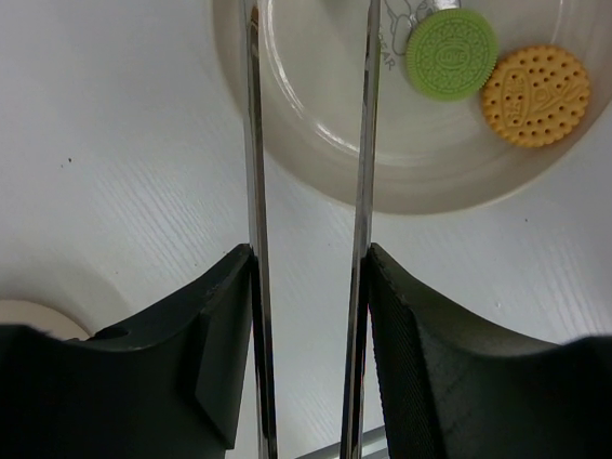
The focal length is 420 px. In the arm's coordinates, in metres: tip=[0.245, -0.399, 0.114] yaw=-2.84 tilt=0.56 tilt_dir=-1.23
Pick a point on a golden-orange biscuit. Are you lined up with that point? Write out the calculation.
Golden-orange biscuit: at (535, 95)
Spot straight below the gripper: (312, 194)
Error right in the picture: about 0.107 m
Error up in the picture: about 0.049 m
Picture right, in the arm's axes = (cos(yaw), sin(yaw)) = (cos(-2.84), sin(-2.84)) = (-0.955, -0.297)
Picture up, in the arm's axes = (-sin(yaw), cos(yaw)) = (0.297, -0.955)
Move = error right * picture right + error up * picture up = 0.107 * (-0.955, -0.297) + 0.049 * (0.297, -0.955) = (-0.088, -0.079) m
Goal = tip + move = (0.245, -0.399) + (-0.088, -0.079) = (0.157, -0.478) m
Length of the move = sqrt((-0.088)^2 + (-0.079)^2) = 0.118 m
Lined up (within 0.02 m)? 0.118 >= 0.02, so no
